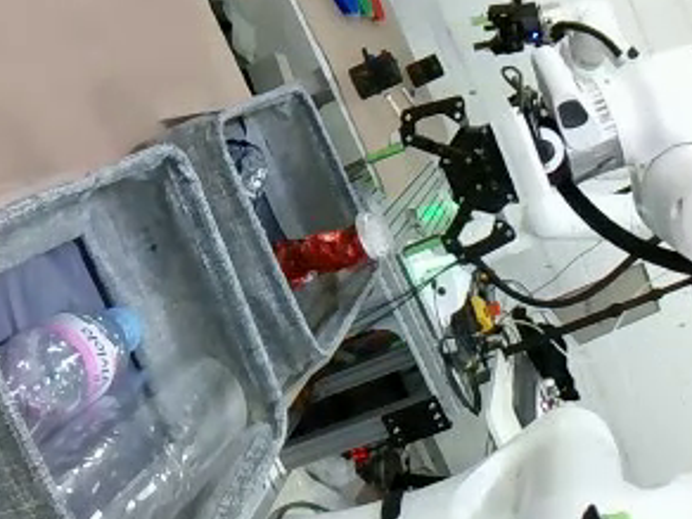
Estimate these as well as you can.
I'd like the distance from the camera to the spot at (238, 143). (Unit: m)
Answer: 0.881 metres
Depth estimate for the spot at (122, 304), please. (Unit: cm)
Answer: 57.6 centimetres
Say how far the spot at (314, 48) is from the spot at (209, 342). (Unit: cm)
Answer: 131.1 centimetres
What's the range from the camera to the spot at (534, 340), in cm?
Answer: 262.3 centimetres
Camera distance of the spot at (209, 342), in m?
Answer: 0.604 metres
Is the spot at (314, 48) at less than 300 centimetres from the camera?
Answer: yep
